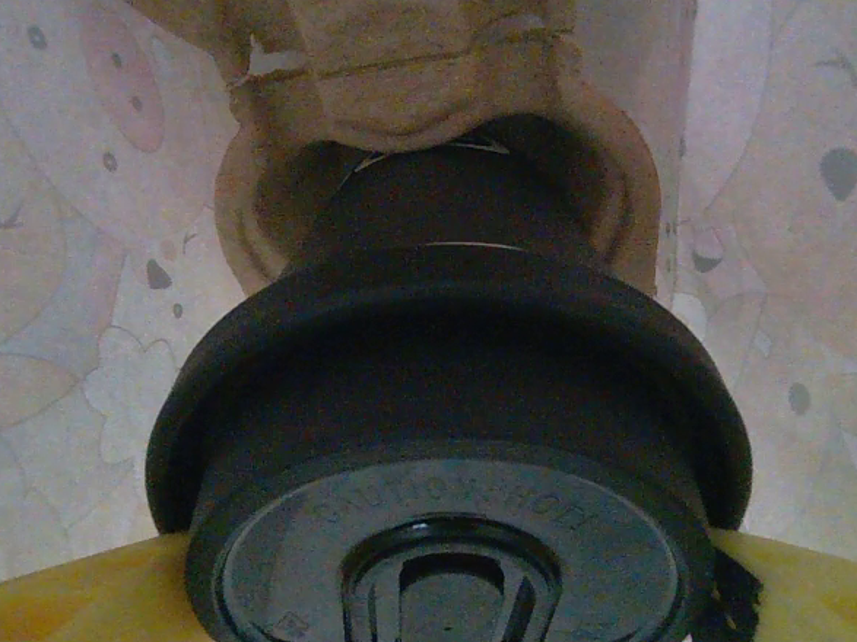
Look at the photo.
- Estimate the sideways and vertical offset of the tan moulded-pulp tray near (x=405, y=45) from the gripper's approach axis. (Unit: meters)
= left 0.009; up 0.075
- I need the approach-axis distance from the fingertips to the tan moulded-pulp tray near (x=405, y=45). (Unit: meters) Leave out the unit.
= 0.053
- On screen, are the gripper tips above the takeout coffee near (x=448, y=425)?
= no
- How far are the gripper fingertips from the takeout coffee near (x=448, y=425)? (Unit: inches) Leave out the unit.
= 1.6
